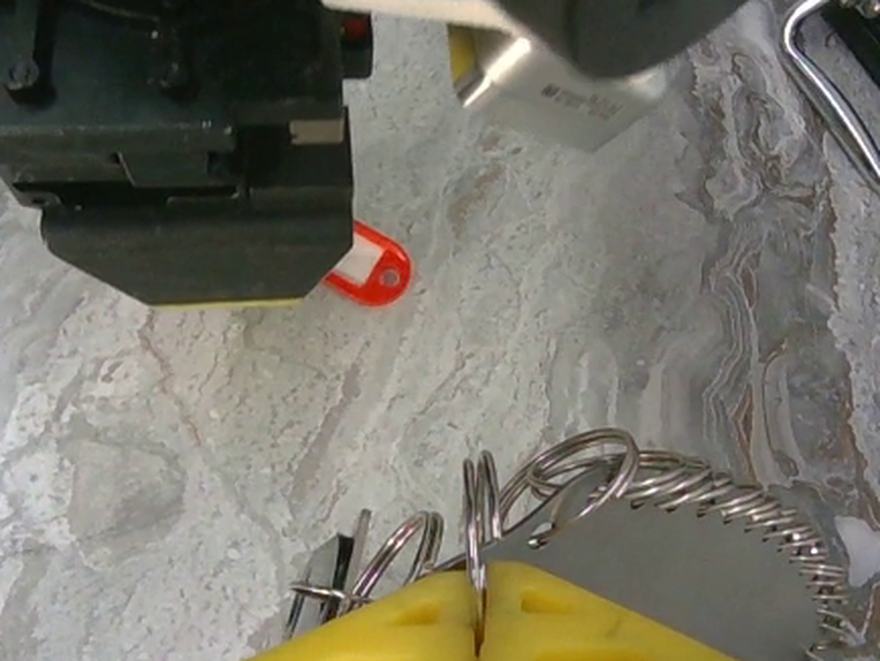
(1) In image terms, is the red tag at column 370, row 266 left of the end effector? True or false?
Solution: true
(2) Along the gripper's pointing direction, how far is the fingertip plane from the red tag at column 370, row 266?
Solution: approximately 15.7 centimeters
